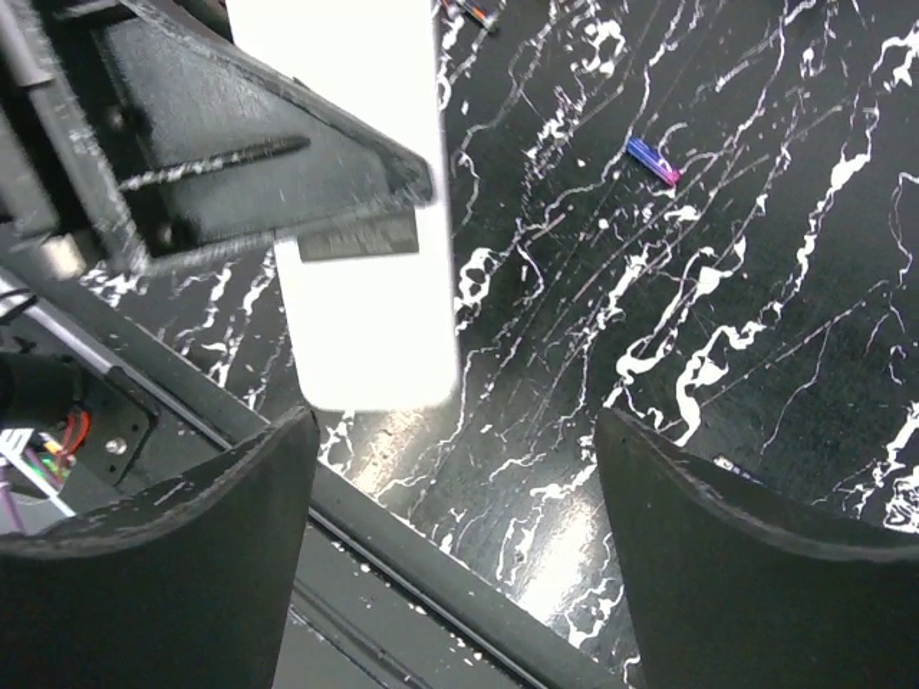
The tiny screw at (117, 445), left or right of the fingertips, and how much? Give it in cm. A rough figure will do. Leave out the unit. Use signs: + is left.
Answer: 29
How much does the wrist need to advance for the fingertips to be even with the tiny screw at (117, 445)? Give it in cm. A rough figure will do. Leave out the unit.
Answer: 16
